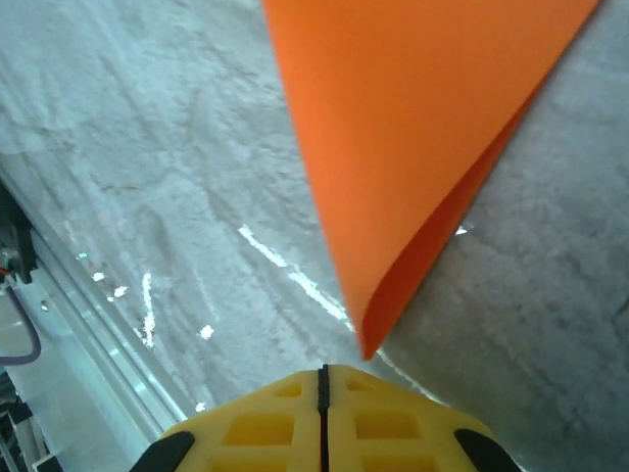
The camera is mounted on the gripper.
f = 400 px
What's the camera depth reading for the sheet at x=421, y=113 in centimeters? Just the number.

6.2

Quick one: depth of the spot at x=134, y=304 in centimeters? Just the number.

20.0

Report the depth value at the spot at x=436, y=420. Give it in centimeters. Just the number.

6.5

